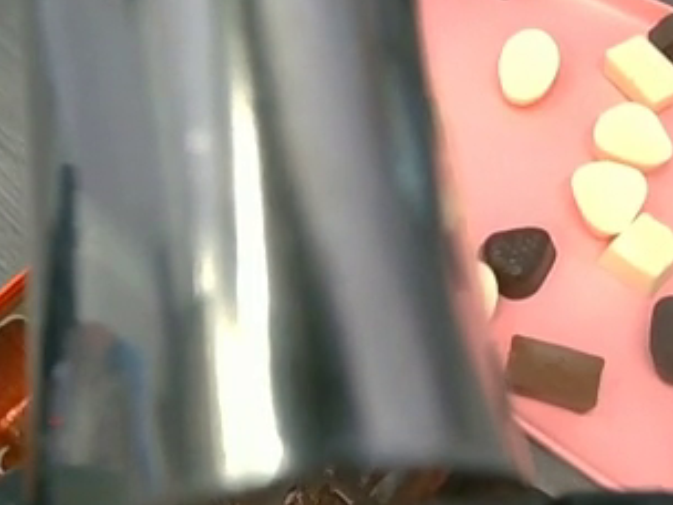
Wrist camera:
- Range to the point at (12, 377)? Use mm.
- 347 mm
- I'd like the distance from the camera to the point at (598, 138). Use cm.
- 38.4 cm
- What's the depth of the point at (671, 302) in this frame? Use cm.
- 34.2 cm
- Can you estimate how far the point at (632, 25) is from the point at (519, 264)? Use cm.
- 15.5 cm
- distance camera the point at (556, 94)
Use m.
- 0.417 m
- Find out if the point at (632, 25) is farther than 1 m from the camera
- No
